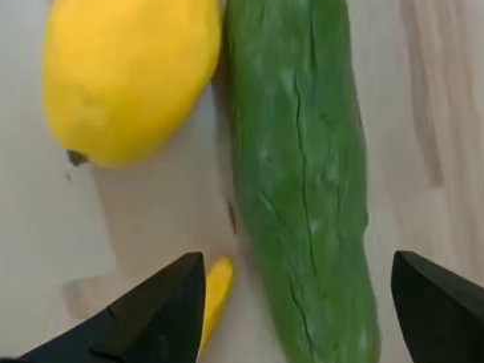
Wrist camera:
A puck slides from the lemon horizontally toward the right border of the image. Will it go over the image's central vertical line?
yes

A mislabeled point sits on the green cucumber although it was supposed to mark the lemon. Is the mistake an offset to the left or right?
right

